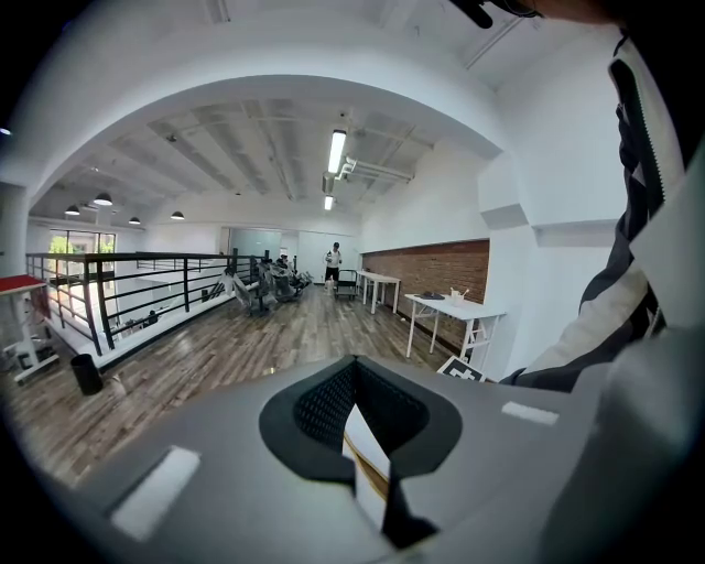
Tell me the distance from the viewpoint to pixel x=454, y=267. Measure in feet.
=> 6.7
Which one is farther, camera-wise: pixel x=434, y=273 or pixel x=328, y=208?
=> pixel x=328, y=208
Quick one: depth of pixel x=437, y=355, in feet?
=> 6.0
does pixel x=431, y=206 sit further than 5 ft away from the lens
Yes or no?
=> Yes.
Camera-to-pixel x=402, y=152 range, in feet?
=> 8.6
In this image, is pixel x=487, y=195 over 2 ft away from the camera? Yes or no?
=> Yes.
